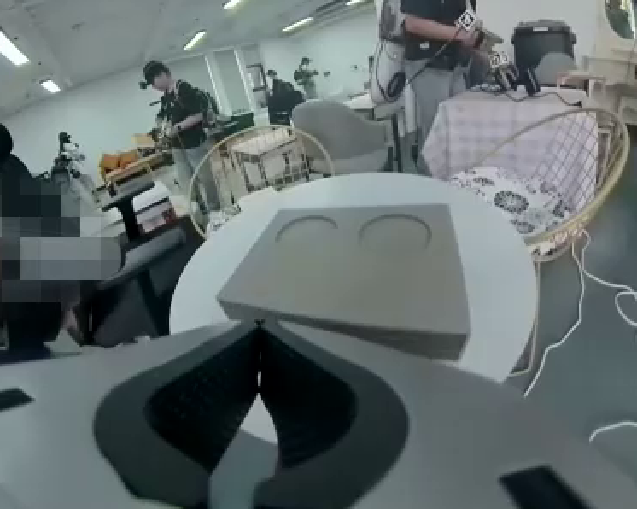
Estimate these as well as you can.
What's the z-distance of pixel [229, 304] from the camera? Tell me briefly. Looks like 26.5 cm.
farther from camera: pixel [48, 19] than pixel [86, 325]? Yep.
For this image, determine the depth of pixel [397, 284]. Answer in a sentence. The depth is 24.3 cm.
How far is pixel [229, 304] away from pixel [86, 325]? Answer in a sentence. They're about 61.3 cm apart.
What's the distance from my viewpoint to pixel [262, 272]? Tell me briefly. Around 28.9 cm.
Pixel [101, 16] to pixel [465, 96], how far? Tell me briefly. ~417.4 cm
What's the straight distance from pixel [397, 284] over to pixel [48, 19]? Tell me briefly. Just about 407.0 cm.
